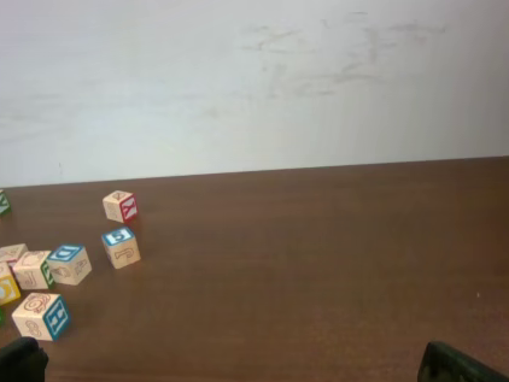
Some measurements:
Distance from the claw tips to the pale block @ column 121, row 247 is estimated at 35 centimetres.
